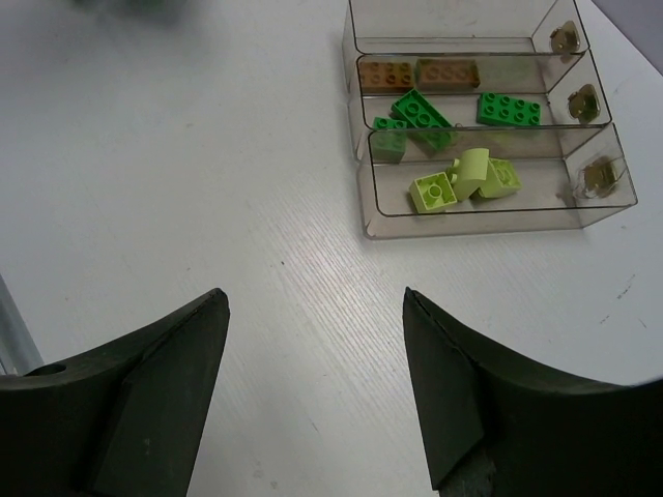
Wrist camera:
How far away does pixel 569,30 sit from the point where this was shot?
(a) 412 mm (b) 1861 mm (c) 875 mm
a
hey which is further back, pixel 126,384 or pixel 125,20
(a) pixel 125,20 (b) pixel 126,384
a
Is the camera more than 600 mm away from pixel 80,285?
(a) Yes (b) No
b
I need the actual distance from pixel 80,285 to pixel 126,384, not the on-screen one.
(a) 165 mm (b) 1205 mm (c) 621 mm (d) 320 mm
d
